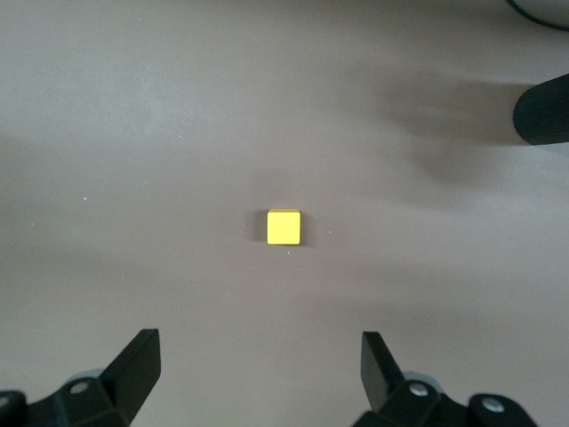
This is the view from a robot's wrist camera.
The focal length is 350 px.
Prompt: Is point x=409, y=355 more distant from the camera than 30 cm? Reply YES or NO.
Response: YES

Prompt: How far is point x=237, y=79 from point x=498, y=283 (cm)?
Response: ~55.6 cm

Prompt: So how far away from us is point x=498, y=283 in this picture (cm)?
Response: ~58.8 cm

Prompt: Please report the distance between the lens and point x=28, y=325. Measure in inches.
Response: ~23.7 in

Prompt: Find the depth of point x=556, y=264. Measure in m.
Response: ~0.584 m

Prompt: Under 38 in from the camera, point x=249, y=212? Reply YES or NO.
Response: YES

